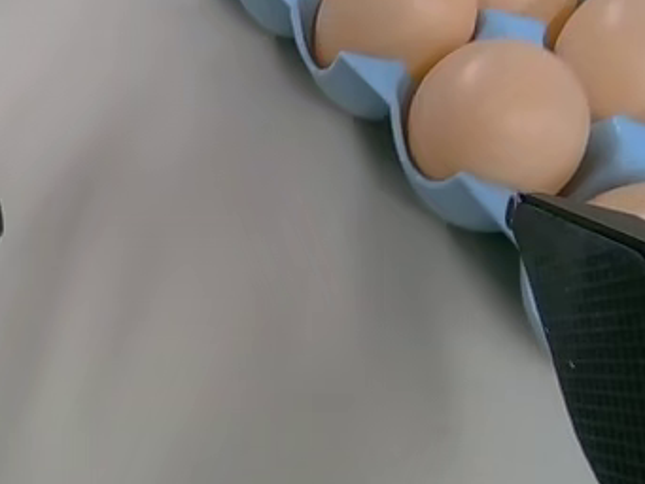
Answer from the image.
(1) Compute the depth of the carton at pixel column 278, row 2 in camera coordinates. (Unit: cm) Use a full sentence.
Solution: The distance between the lens and the carton at pixel column 278, row 2 is 21.8 centimetres.
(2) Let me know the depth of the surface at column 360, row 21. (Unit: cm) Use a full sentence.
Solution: Relative to the camera, the surface at column 360, row 21 sits at a depth of 19.9 centimetres.
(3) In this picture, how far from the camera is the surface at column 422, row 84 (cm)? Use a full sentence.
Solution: The camera sees the surface at column 422, row 84 at a depth of 18.5 centimetres.
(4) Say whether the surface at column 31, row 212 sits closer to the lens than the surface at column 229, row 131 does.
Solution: yes
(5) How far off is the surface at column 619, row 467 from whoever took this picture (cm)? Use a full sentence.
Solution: The distance between the camera and the surface at column 619, row 467 comes out to 8.4 centimetres.
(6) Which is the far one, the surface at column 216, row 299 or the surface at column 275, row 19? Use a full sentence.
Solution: For the surface at column 216, row 299 versus the surface at column 275, row 19, the deeper object is the surface at column 275, row 19.
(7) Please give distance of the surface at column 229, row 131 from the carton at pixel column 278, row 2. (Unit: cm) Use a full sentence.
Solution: In the real scene, the surface at column 229, row 131 and the carton at pixel column 278, row 2 are separated by 4.4 centimetres, point to point.
